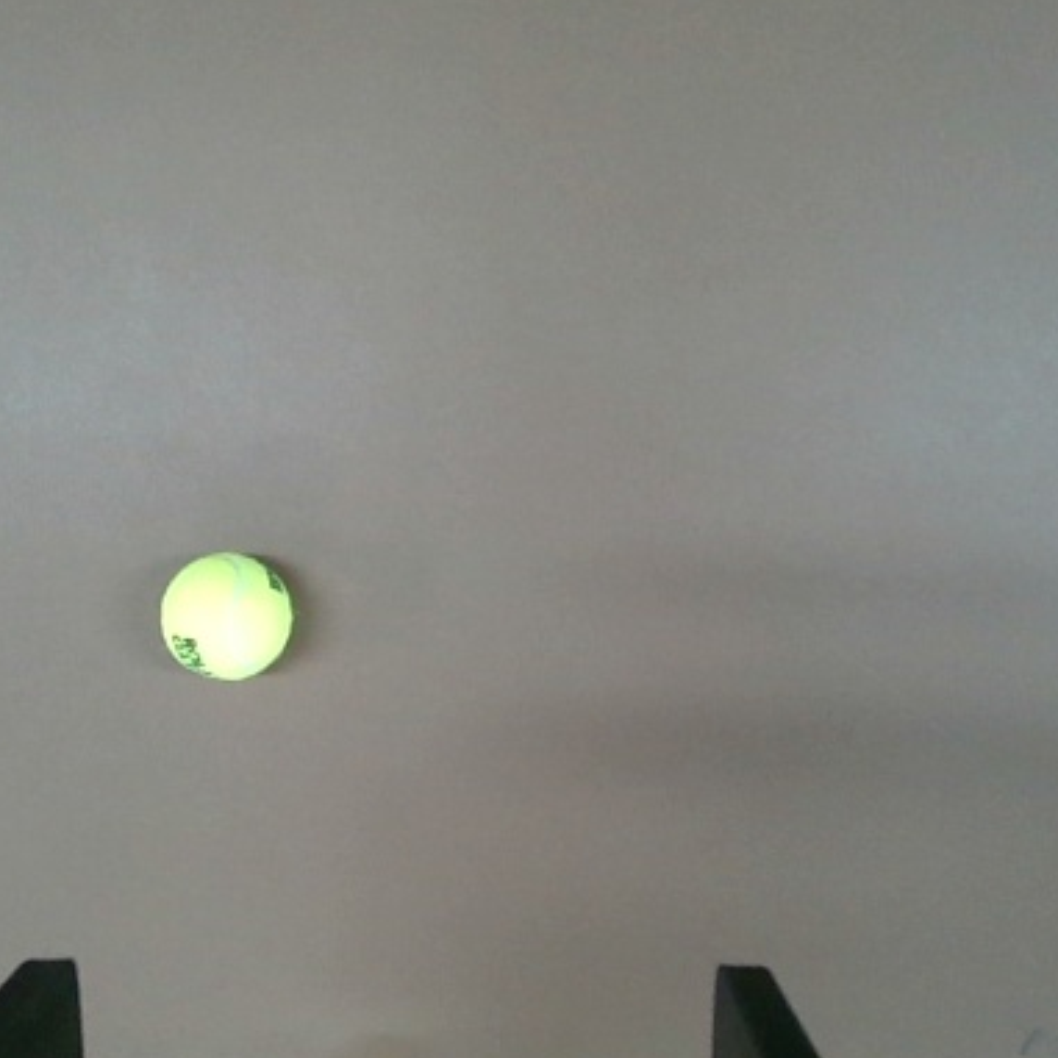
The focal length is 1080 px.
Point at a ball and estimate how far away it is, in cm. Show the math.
Location: (223, 609)
Edge pixels: (159, 616), (292, 616)
Span in pixels = 292 − 159 = 133 px
Actual span ≈ 6.9 cm
Distance from the camera = focal length × actual span ÷ span in pixels = 1080 × 6.9 ÷ 133 = 56.0 cm
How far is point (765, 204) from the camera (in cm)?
57.8
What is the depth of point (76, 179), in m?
0.573
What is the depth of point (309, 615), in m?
0.610
